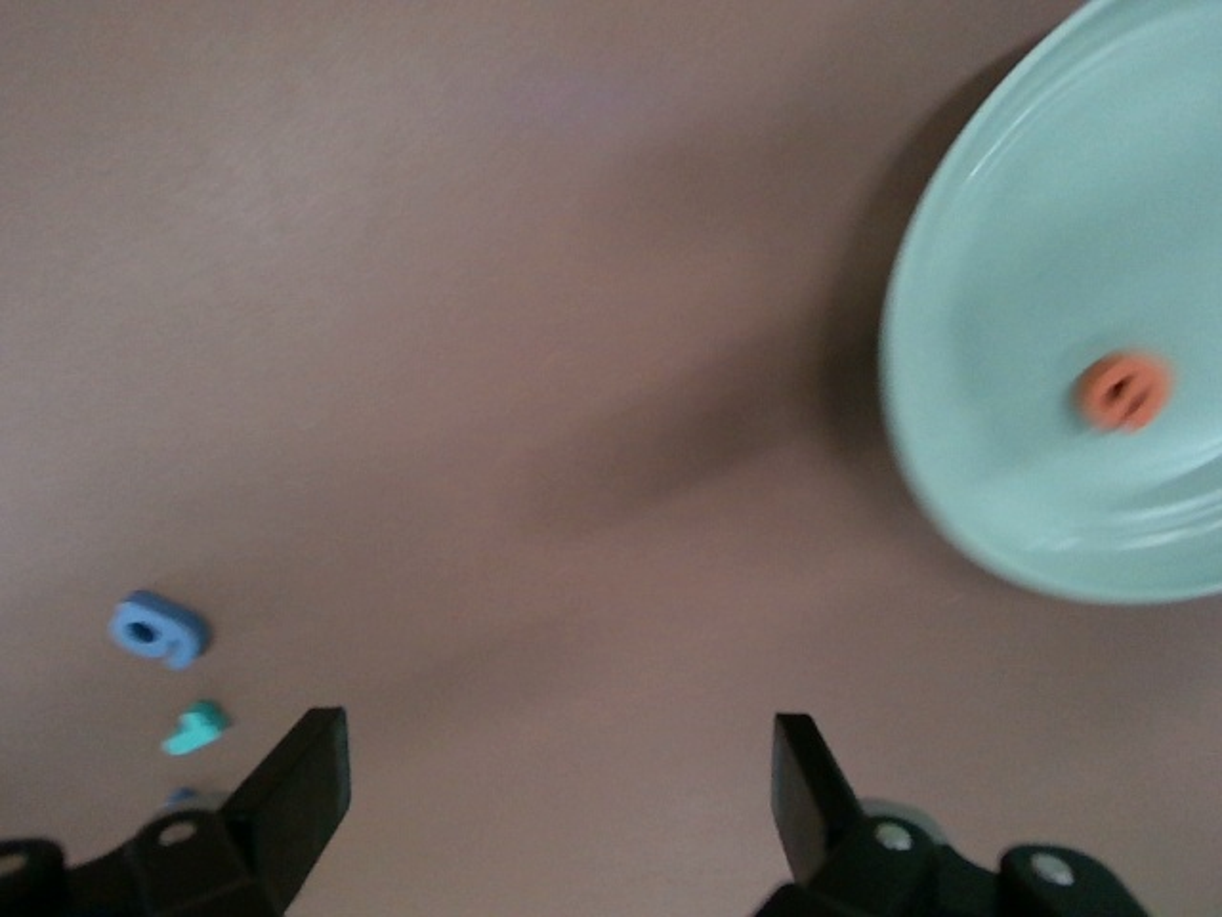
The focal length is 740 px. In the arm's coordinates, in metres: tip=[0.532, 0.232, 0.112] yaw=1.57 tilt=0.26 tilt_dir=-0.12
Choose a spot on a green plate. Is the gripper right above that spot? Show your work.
Green plate: pixel (993, 461)
Going straight down, the gripper lands at: (593, 505)
Error right in the picture ≈ 0.140 m
Error up in the picture ≈ 0.021 m
Picture right, in the arm's axes = (cos(yaw), sin(yaw)) = (cos(1.57), sin(1.57)) = (0.001, 1.000)
Picture up, in the arm's axes = (-sin(yaw), cos(yaw)) = (-1.000, 0.001)
Move = error right × picture right + error up × picture up = 0.140 × (0.001, 1.000) + 0.021 × (-1.000, 0.001) = (-0.021, 0.140) m
New position = tip + move = (0.532, 0.232) + (-0.021, 0.140) = (0.511, 0.372) m
Distance to move = √((-0.021)² + 0.140²) = 0.142 m
Lined up (within 0.02 m)? 0.142 ≥ 0.02, so no
